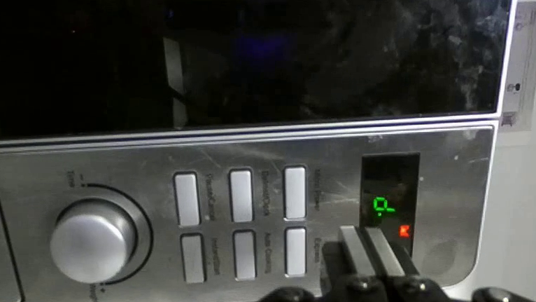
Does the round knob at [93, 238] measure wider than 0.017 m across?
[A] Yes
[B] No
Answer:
[A] Yes
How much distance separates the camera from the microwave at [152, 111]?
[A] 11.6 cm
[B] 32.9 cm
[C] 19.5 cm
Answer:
[C] 19.5 cm
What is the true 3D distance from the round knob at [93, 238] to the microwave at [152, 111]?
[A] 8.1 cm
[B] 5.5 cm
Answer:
[B] 5.5 cm
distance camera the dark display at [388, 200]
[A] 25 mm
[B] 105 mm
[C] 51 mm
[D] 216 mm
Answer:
[D] 216 mm
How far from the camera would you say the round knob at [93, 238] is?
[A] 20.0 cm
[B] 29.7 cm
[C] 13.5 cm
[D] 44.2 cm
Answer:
[A] 20.0 cm
